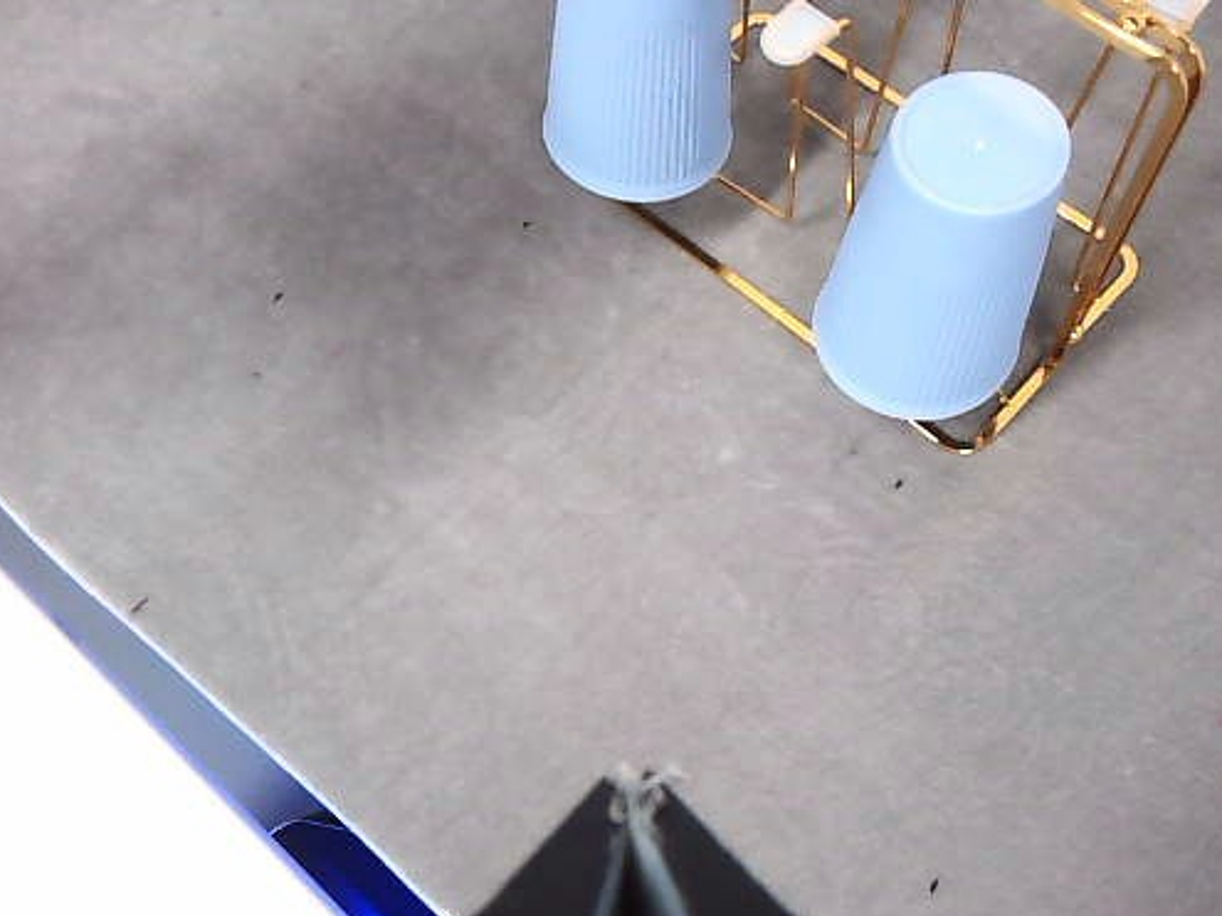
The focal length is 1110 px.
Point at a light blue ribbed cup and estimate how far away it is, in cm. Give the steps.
Pixel: (926, 297)
Edges: (894, 416), (986, 73)
Size in pixels = sqrt((986 - 894)**2 + (416 - 73)**2) = 355 px
Physical size ~ 12.4 cm
Distance from the camera = focal length * physical size / size in pixels = 1110 * 12.4 / 355 = 38.8 cm
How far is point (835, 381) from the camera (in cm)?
45.1
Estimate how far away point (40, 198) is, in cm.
54.7
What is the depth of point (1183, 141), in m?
0.517
